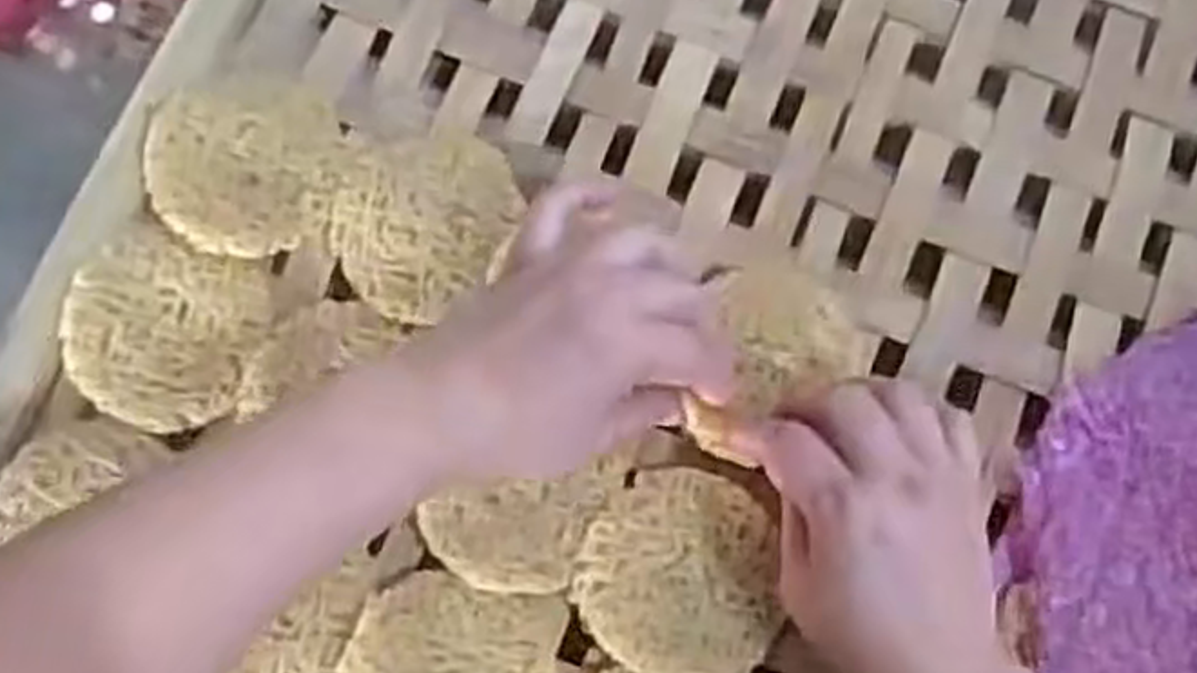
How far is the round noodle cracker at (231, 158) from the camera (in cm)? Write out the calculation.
Edge pixels: (141, 168), (340, 168)
Actual size ≈ 8.1 cm
Apparent size = 340 - 141 = 199 px
Focal length ≈ 1340 px
Distance from the camera = focal length * actual size / apparent size = 1340 * 8.1 / 199 = 54.5 cm
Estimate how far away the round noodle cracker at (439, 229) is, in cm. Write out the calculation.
Edge pixels: (426, 131), (426, 327)
Actual size ≈ 7.9 cm
Apparent size = 327 - 131 = 196 px
Distance from the camera = focal length * actual size / apparent size = 1340 * 7.9 / 196 = 54.0 cm
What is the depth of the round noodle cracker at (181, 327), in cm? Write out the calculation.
Edge pixels: (66, 292), (248, 362)
Actual size ≈ 7.6 cm
Apparent size = sqrt((248 - 66)^2 + (362 - 292)^2) = 195 px
Distance from the camera = focal length * actual size / apparent size = 1340 * 7.6 / 195 = 52.2 cm
